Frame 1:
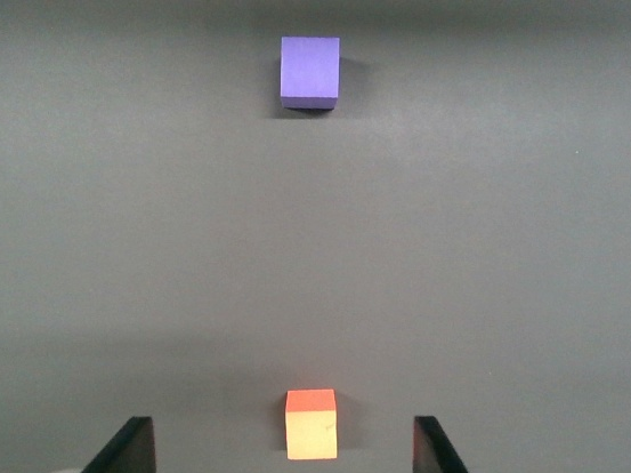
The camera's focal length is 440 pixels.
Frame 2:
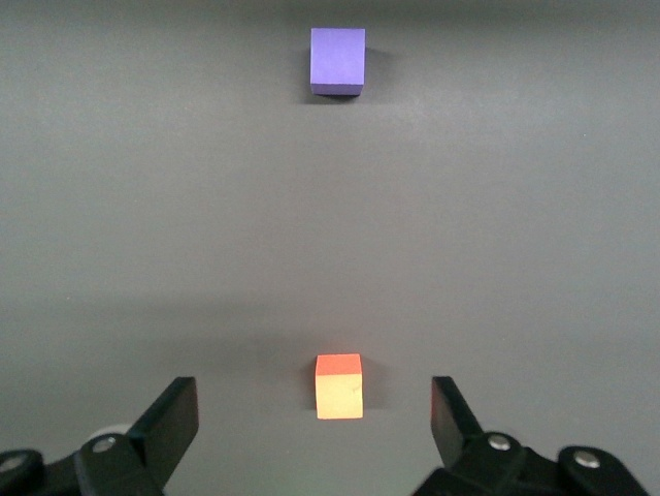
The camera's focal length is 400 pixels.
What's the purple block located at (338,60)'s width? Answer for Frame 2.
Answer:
The breadth of the purple block located at (338,60) is about 0.062 metres.
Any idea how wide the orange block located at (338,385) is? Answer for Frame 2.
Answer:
For the orange block located at (338,385), the width is 0.062 metres.
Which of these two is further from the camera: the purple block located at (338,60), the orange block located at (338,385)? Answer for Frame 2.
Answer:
Checking the purple block located at (338,60) against the orange block located at (338,385), the farther from the camera turns out to be the orange block.
